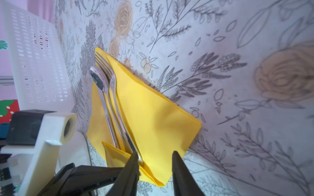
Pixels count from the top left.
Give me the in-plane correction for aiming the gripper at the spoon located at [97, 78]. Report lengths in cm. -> Left 9.0 cm; up 3.2 cm
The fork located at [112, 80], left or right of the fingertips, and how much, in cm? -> Left 6.3 cm
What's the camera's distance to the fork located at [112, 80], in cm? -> 17.0 cm
